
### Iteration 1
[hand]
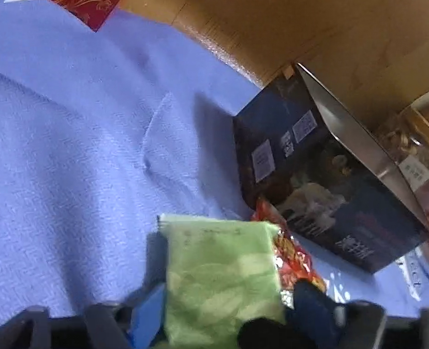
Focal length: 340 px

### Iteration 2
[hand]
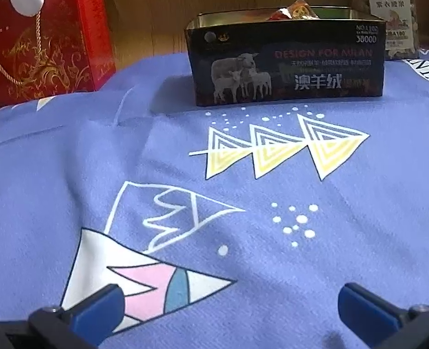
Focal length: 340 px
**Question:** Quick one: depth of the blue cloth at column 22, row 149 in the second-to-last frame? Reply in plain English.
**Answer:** 14.3 centimeters.

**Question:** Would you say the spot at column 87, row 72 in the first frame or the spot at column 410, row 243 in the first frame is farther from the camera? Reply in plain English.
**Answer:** The spot at column 410, row 243 in the first frame is more distant.

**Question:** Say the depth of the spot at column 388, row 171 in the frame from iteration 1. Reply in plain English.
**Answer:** I'd say 38.4 centimeters.

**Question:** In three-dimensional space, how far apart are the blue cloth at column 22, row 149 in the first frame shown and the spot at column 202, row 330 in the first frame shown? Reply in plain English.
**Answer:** I get 11.5 centimeters.

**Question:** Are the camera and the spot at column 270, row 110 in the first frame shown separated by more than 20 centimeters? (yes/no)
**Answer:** yes

